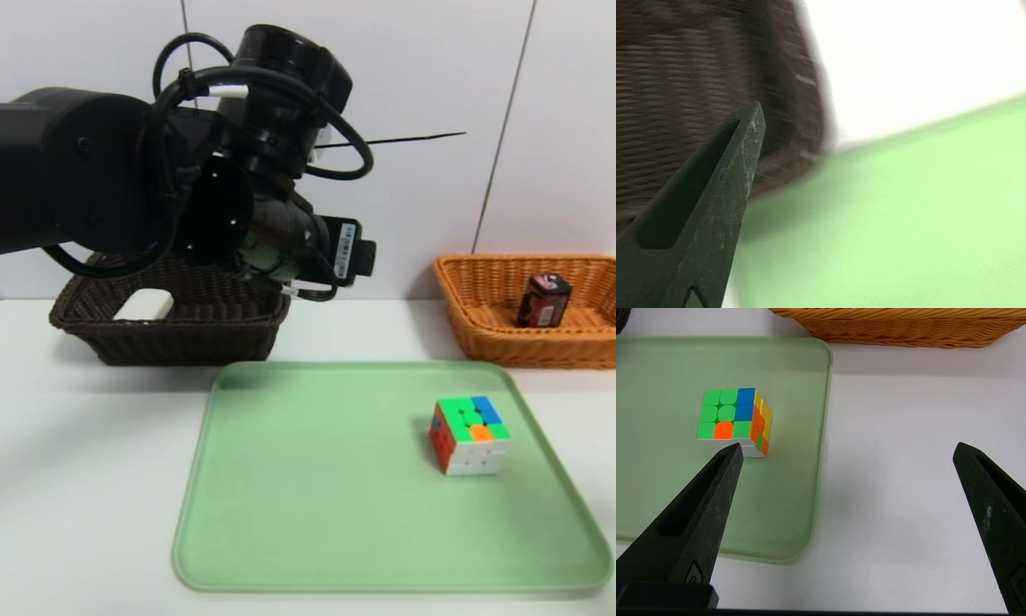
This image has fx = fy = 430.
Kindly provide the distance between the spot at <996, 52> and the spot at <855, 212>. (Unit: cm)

17.7 centimetres

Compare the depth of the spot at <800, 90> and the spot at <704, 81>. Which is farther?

the spot at <704, 81>

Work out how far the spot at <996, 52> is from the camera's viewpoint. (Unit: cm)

33.7 centimetres

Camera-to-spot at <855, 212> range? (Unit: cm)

31.9 centimetres

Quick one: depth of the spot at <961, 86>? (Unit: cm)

33.3 centimetres

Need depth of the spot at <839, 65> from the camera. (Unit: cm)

35.5 centimetres

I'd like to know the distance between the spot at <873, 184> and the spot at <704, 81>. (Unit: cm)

15.5 centimetres

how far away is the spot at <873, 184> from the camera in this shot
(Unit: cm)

32.3 centimetres

